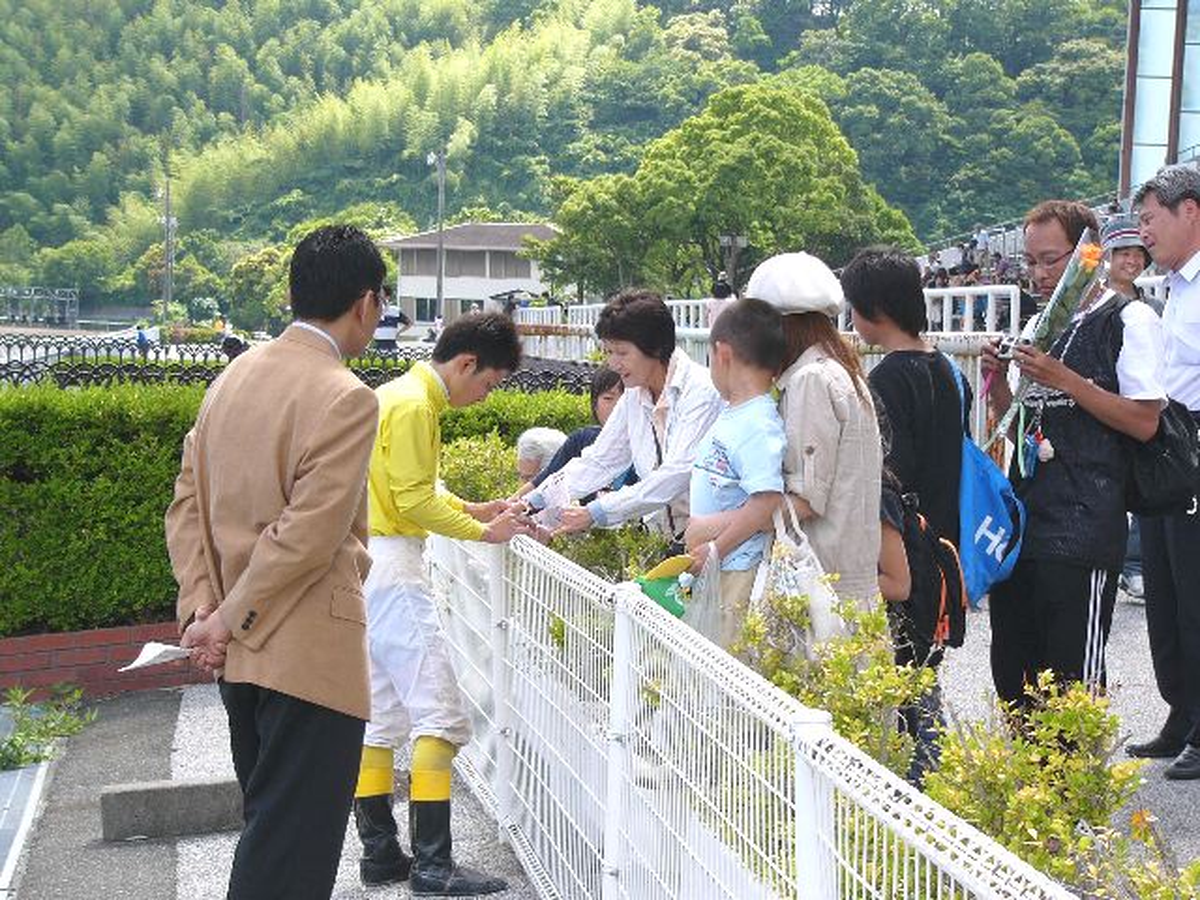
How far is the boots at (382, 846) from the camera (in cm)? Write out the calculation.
Edge pixels: (376, 795), (387, 885)
True span ~ 25.3 cm
Span in pixels = sqrt((387 - 376)**2 + (885 - 795)**2) = 91 px
Focal length ~ 2840 px
Depth = focal length * true span / span in pixels = 2840 * 25.3 / 91 = 789.6 cm
